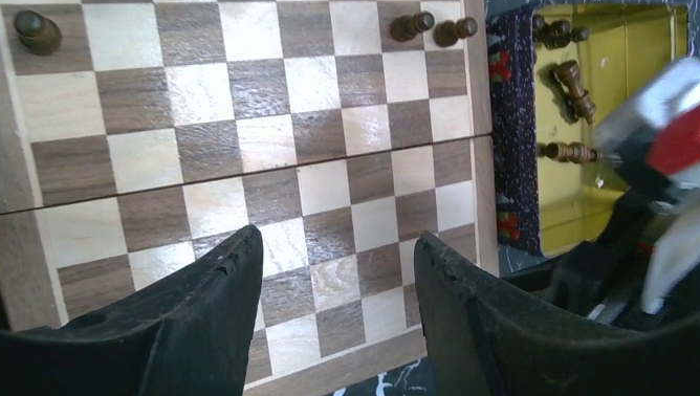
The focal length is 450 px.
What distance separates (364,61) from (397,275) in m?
0.134

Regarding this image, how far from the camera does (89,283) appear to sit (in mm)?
215

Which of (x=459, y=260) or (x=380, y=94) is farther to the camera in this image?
(x=380, y=94)

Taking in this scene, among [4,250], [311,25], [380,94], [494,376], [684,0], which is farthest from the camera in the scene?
[684,0]

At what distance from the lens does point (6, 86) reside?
19.0 centimetres

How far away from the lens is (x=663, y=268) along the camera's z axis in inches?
6.25

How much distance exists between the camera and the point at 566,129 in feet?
1.219

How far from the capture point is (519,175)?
30.5cm

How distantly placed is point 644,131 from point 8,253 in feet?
0.830

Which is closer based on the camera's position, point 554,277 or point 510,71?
point 554,277

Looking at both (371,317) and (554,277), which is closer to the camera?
(554,277)

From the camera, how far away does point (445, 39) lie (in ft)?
0.903

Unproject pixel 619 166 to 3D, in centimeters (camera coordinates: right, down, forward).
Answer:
(8.9, -1.1, 14.9)

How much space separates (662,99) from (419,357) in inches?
8.94

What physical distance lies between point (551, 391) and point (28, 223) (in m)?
0.224

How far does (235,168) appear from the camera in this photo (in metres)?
0.238

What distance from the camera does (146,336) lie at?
0.062m

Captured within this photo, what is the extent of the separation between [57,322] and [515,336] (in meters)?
0.222

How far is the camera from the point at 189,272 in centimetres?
10.1

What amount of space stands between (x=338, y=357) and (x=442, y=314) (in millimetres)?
194

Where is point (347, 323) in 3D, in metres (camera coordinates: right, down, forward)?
(-0.002, 0.077, 0.282)

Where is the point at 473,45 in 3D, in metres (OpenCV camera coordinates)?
(0.081, -0.100, 0.294)

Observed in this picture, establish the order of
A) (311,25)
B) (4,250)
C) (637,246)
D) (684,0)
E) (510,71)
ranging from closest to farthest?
(637,246) → (4,250) → (311,25) → (510,71) → (684,0)
